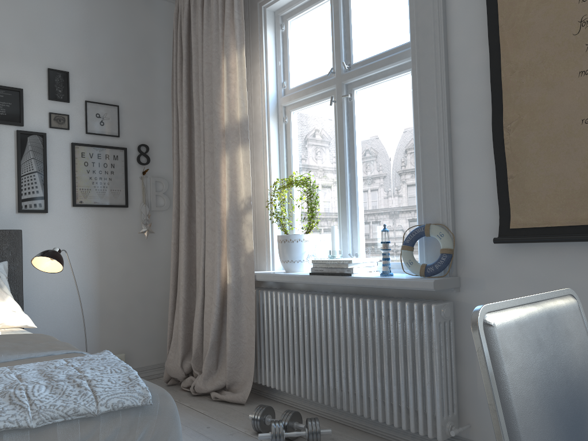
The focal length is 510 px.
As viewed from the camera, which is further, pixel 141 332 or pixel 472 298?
pixel 141 332

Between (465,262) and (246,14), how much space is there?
2.13 metres

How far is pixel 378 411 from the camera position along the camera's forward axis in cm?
226

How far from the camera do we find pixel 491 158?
1994 mm

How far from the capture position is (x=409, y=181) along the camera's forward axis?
2.45 m

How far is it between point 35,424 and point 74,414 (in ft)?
0.28

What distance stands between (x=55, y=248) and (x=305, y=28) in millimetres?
1880

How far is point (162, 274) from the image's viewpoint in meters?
3.68

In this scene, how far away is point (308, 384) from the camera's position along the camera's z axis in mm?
2611

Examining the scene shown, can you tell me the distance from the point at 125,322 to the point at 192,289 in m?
0.59

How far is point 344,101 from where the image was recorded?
107 inches

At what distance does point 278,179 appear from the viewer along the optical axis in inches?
115

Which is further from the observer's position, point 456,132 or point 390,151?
point 390,151

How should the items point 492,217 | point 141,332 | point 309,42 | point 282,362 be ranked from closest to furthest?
1. point 492,217
2. point 282,362
3. point 309,42
4. point 141,332

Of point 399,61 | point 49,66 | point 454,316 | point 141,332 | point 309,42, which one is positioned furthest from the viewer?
point 141,332

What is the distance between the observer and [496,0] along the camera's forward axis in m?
1.92

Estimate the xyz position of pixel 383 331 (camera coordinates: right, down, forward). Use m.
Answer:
(0.39, 0.44, 2.23)

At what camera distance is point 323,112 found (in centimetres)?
290

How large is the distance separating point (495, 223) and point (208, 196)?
174cm

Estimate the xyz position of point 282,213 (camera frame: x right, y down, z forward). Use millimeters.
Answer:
(-70, -98, 3014)

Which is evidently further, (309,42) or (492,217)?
(309,42)

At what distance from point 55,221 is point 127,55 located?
127 cm

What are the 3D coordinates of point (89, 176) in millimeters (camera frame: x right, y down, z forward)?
(-1353, -352, 3366)
